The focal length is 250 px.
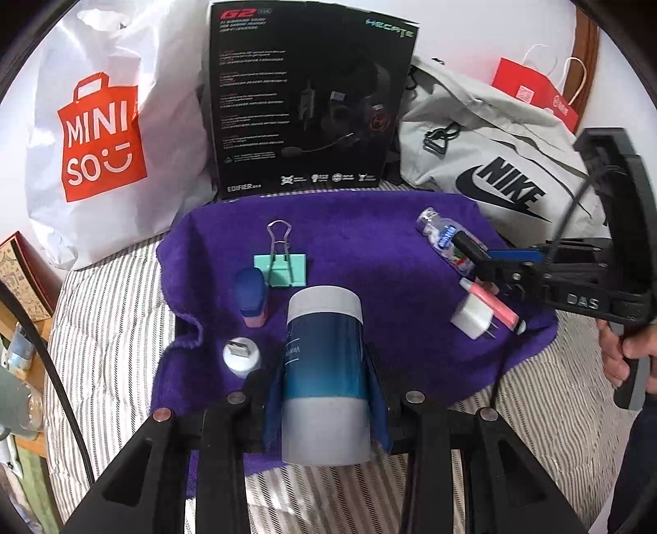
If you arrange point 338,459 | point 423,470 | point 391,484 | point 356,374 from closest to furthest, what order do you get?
point 423,470 < point 338,459 < point 356,374 < point 391,484

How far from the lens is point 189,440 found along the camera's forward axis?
6.3 cm

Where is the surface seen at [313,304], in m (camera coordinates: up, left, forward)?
(-0.008, 0.005, 0.107)

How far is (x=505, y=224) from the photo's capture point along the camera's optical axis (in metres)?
0.269

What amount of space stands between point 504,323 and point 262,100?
0.328m

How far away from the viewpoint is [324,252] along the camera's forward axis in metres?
0.235

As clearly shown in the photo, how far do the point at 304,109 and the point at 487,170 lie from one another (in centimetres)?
22.9

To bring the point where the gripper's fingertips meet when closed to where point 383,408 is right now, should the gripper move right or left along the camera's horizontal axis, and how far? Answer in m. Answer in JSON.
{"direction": "right", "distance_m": 0.020}

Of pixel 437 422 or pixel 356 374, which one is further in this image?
pixel 356 374

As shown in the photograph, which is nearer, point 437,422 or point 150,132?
point 437,422

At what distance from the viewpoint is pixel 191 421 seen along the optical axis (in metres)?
0.068

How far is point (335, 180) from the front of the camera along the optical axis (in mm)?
300

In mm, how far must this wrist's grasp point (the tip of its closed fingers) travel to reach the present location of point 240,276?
81

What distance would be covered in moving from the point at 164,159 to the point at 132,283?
0.401ft

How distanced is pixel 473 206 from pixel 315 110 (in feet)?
0.724

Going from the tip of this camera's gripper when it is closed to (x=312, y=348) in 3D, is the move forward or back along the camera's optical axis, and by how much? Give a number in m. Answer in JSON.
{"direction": "back", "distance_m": 0.035}

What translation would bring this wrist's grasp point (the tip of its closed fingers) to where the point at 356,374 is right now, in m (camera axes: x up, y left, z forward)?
(0.001, -0.012, -0.039)

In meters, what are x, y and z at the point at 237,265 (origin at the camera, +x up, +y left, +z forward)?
(0.017, 0.076, 0.212)

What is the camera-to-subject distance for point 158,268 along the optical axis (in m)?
0.211

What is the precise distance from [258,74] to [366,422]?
27.4cm

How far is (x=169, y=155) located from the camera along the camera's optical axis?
17.1 cm

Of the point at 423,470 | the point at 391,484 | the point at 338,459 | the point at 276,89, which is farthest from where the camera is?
the point at 276,89

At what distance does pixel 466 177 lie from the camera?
0.858 feet

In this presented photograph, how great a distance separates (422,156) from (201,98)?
269mm

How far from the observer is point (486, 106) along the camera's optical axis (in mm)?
194

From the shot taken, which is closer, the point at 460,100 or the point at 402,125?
the point at 460,100

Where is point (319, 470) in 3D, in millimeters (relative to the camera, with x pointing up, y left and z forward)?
(-121, 3, 132)
